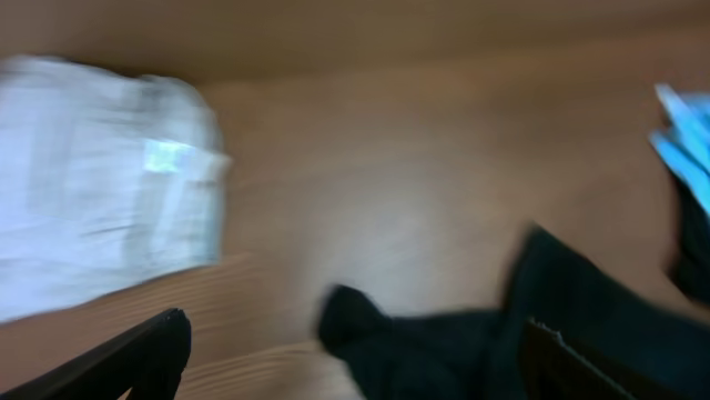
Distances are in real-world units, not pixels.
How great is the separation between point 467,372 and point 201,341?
32.5 centimetres

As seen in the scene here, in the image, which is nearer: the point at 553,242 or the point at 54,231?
the point at 54,231

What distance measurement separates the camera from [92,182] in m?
0.397

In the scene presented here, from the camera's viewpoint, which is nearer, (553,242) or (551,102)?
(553,242)

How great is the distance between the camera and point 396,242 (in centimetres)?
48.8

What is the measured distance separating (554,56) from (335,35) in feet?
1.269

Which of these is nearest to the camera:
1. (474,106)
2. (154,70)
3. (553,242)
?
(154,70)

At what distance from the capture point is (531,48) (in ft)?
1.980

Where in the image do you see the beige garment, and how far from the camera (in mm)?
(100, 167), 402 mm

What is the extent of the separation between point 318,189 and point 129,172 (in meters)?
0.226

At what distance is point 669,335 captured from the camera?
0.477 metres

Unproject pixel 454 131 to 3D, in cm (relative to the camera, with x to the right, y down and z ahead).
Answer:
(14.9, -10.5, 54.5)

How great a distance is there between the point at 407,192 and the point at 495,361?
0.794 ft

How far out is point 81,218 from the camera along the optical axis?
0.376 metres

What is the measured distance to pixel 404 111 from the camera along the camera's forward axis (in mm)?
547

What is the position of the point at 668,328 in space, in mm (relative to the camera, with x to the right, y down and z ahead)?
(421, 171, 481)

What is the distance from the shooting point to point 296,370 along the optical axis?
1.416 ft

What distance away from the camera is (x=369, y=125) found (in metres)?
0.535
